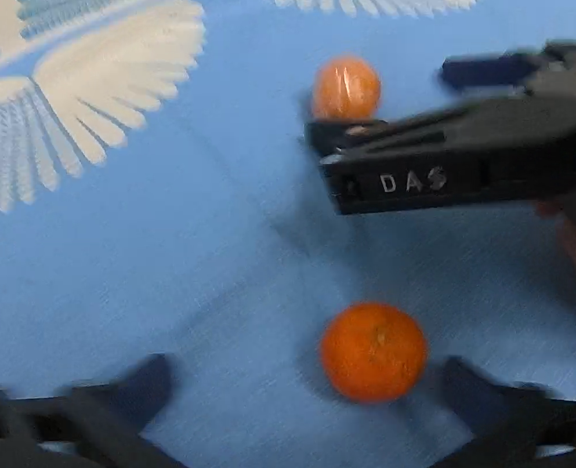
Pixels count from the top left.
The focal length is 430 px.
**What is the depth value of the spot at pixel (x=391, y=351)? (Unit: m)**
Estimated at 0.131 m.

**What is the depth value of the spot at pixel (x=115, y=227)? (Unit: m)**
Estimated at 0.181 m.

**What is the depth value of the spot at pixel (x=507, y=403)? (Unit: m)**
Estimated at 0.086 m.

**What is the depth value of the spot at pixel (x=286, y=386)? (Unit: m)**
Estimated at 0.142 m.

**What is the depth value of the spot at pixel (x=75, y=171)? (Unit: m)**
Estimated at 0.201 m.

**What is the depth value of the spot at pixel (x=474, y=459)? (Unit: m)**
Estimated at 0.063 m.

